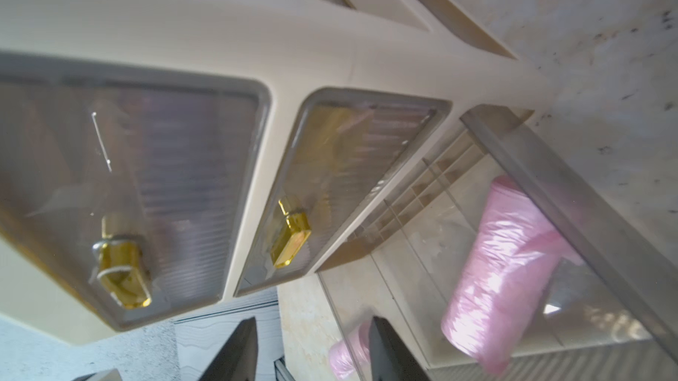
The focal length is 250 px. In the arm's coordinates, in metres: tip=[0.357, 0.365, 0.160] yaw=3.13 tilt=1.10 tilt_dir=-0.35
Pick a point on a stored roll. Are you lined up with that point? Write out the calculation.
Stored roll: at (503, 264)
Where the gripper would land if lowered straight down: (471, 265)
Error right in the picture ≈ 0.016 m
Error up in the picture ≈ 0.007 m
Picture right, in the arm's axes = (cos(yaw), sin(yaw)) = (cos(3.13), sin(3.13)) = (-1.000, 0.012)
Picture up, in the arm's axes = (-sin(yaw), cos(yaw)) = (-0.012, -1.000)
Move = error right · picture right + error up · picture up = 0.016 · (-1.000, 0.012) + 0.007 · (-0.012, -1.000) = (-0.016, -0.007) m
Target = tip + move = (0.357, 0.365) + (-0.016, -0.007) = (0.341, 0.358) m
Length of the move = √((-0.016)² + (-0.007)²) = 0.017 m
Lined up (within 0.02 m)? 0.017 < 0.02, so yes
